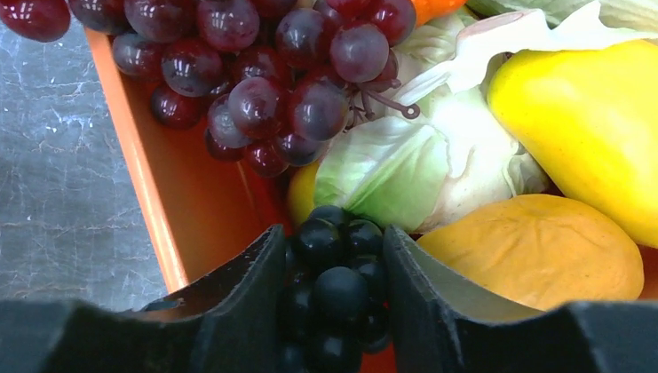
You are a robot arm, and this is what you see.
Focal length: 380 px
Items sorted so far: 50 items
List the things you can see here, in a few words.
Red grapes, black grapes, cabbage, yellow and orange fruits, orange bin, gripper
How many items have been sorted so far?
So far, 50 items have been sorted.
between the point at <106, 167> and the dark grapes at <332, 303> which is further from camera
the point at <106, 167>
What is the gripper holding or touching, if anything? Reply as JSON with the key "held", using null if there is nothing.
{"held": "bunch of black grapes"}
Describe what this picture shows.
A gripper reaches into an orange bin holding a bunch of shiny black grapes, with dark red grapes, a pale green cabbage and yellow and orange fruits around it.
